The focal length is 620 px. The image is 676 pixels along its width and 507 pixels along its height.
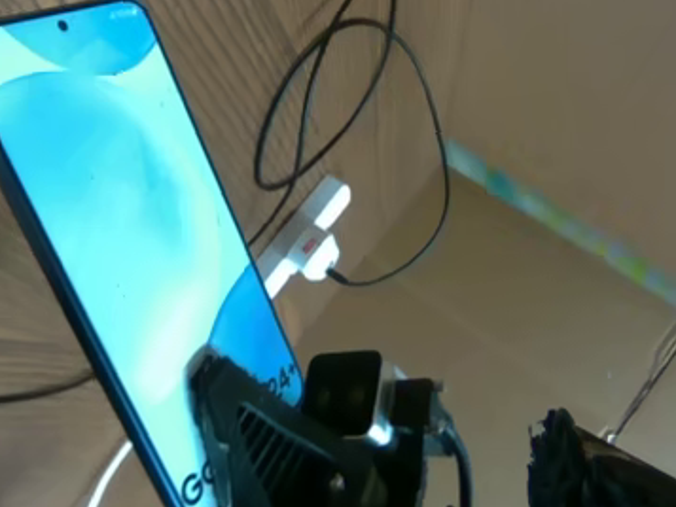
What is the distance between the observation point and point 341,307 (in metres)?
1.041

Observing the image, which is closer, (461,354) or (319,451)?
(319,451)

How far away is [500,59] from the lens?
77.2 cm

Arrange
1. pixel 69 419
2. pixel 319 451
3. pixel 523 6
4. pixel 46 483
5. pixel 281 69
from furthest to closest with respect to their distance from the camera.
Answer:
pixel 523 6 → pixel 46 483 → pixel 69 419 → pixel 281 69 → pixel 319 451

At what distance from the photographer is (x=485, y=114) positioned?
2.955ft

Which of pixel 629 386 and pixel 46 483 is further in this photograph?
pixel 629 386

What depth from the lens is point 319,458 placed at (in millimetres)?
220

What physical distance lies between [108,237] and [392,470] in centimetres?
15.8

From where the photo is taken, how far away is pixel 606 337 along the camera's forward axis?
1.009 meters

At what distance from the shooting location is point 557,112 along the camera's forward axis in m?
0.799

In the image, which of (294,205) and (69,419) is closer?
(69,419)

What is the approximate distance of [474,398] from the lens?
991 mm

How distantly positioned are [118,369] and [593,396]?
3.085 ft

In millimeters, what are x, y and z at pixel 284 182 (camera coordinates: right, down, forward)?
(-52, -67, 580)

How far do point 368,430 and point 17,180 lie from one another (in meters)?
0.176

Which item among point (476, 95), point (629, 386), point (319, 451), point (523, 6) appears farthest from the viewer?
point (629, 386)

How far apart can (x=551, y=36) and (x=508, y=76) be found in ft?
0.356

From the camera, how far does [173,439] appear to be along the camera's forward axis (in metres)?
0.182

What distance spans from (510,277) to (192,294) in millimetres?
911

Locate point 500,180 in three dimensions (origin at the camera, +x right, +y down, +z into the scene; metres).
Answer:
(0.260, -0.120, 1.050)

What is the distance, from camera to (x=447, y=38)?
72.2 centimetres

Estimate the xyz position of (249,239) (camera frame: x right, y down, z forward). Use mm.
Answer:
(-88, -14, 596)

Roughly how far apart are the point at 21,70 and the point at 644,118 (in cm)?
70.3
